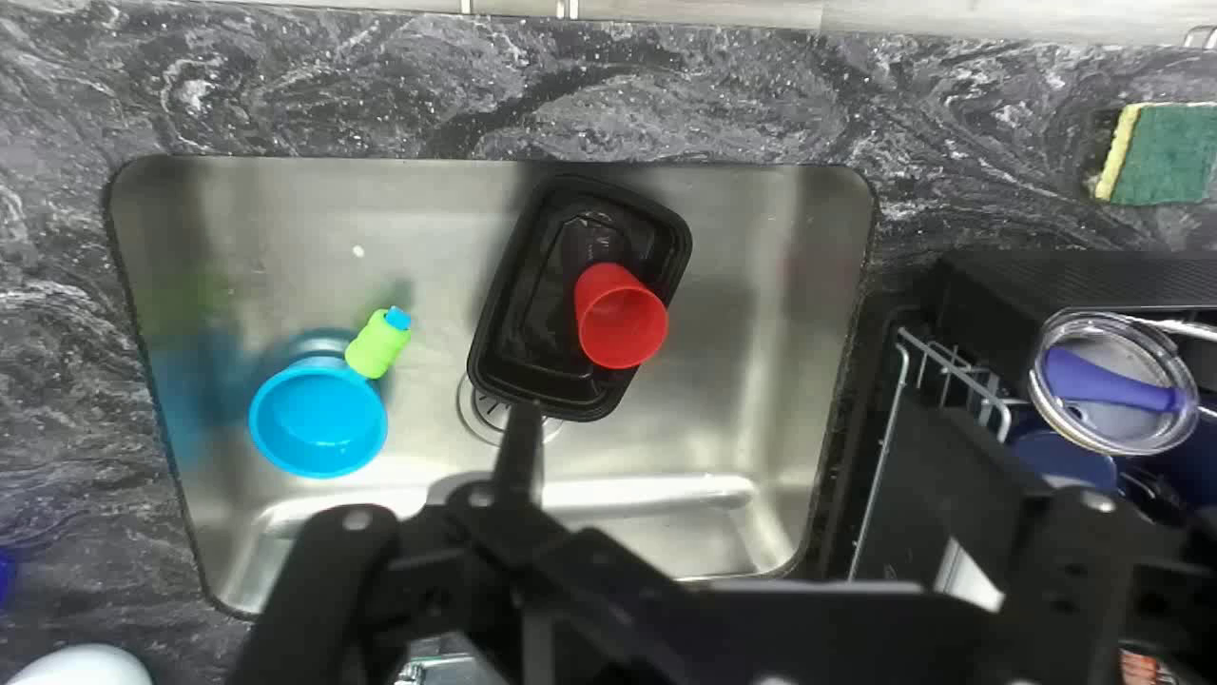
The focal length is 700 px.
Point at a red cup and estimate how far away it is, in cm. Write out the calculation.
Position in the image: (619, 307)
Opposite edges: (620, 265), (620, 368)
Size in the image = 368 - 265 = 103 px
Physical size ≈ 9.0 cm
Depth = focal length × physical size / size in the image = 700 × 9.0 / 103 = 61.2 cm
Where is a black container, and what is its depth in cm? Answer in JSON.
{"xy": [589, 225], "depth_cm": 63.0}
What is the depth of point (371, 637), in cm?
9.5
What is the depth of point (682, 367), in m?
0.72
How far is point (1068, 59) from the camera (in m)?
0.50
